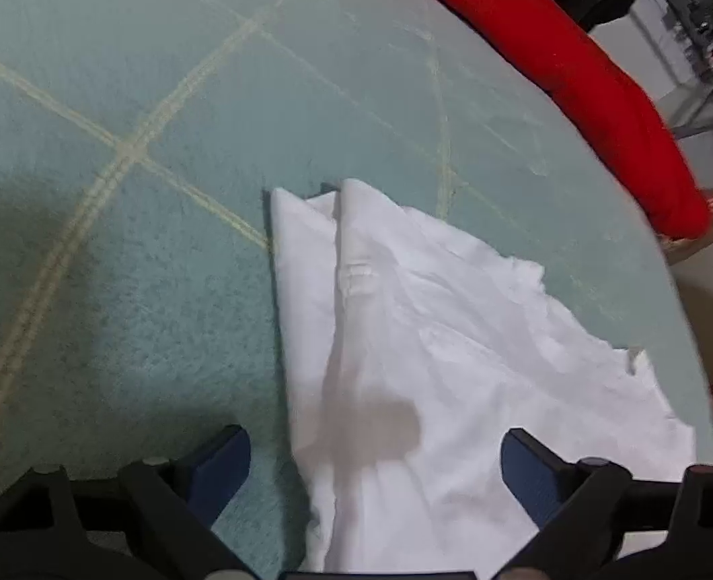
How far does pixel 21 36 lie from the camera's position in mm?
148

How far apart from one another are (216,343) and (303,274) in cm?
4.4

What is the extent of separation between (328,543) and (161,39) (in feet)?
0.72

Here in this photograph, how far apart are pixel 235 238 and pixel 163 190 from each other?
31mm

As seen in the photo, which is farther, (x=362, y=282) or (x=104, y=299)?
(x=362, y=282)

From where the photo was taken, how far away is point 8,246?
118 millimetres

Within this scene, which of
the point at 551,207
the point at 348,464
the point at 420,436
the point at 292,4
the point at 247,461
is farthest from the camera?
the point at 551,207

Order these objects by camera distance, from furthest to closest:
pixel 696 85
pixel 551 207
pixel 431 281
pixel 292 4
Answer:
pixel 696 85 > pixel 551 207 > pixel 292 4 > pixel 431 281

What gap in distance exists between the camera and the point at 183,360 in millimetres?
141

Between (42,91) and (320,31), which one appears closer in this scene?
(42,91)

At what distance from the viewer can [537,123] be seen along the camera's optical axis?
1.936 feet

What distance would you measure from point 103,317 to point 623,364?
0.39 meters

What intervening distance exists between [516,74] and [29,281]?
0.71m

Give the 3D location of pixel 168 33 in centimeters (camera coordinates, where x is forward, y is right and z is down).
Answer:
(20.8, -9.0, -12.3)

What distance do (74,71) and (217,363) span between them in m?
0.13

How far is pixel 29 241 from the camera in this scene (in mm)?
123

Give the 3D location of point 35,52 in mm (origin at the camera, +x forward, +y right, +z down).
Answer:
(150, -124, -93)

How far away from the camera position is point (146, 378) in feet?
0.43

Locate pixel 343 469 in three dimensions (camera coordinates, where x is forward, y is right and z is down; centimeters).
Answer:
(15.2, -0.4, 5.6)

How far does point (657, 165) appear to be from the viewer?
0.84 meters

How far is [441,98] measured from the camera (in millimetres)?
396

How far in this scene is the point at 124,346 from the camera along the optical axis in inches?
5.12

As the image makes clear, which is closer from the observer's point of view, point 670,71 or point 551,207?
point 551,207
